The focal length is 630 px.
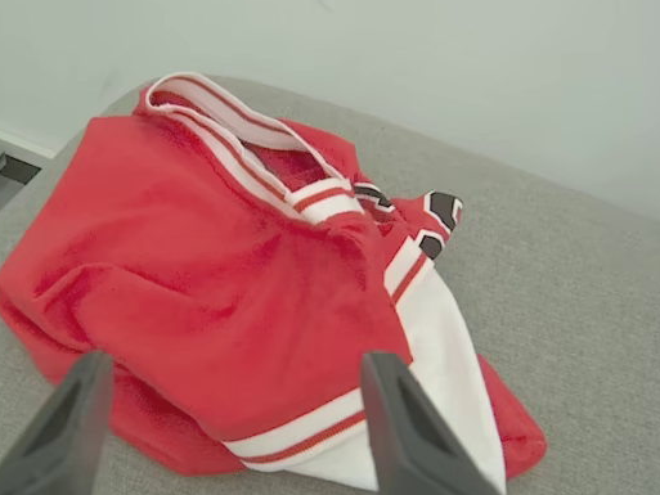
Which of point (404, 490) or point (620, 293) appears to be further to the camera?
point (620, 293)

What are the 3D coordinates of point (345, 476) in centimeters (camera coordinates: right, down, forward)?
(0.5, 8.1, 21.9)

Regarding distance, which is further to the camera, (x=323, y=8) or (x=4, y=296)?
(x=323, y=8)

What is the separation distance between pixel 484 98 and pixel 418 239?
0.339 metres

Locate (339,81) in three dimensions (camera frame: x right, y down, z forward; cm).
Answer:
(0.6, -15.2, 60.6)

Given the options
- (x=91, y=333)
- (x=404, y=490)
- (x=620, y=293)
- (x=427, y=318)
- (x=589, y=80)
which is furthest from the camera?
(x=589, y=80)

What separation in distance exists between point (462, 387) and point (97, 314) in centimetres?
14.2

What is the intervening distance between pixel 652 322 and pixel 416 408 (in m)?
0.304

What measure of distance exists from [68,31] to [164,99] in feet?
1.222

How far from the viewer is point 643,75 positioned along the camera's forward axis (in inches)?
21.72

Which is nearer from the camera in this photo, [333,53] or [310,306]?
[310,306]

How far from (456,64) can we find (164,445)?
1.490 ft

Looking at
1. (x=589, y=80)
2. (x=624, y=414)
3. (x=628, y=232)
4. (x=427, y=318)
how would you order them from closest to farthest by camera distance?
(x=427, y=318), (x=624, y=414), (x=628, y=232), (x=589, y=80)

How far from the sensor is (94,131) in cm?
31.5

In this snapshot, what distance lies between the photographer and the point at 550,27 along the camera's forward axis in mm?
544

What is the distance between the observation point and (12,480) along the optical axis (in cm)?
7.0

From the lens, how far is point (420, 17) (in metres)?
0.558

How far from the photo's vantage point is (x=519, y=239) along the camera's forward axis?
38.1 cm

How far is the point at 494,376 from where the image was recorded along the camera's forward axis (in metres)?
0.282

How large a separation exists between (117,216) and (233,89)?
22.2cm

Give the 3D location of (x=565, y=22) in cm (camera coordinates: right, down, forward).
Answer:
(18.1, -17.5, 54.0)

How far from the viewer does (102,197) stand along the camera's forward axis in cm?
27.9

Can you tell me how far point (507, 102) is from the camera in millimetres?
586
